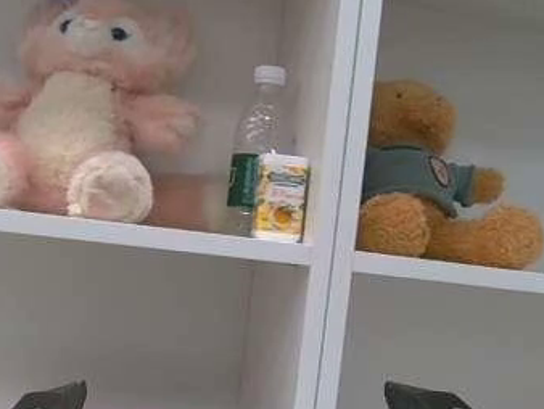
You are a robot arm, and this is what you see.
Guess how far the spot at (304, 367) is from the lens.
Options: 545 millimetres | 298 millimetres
545 millimetres
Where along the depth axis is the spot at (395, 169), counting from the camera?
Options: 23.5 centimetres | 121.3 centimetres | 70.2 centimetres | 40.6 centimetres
70.2 centimetres
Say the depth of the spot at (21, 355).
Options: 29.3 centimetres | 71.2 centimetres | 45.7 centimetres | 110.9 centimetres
71.2 centimetres
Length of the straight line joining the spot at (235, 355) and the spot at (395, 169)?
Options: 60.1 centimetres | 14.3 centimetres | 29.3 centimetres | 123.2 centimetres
29.3 centimetres
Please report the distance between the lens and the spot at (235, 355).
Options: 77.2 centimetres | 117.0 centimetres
77.2 centimetres
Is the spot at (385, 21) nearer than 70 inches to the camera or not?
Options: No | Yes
Yes
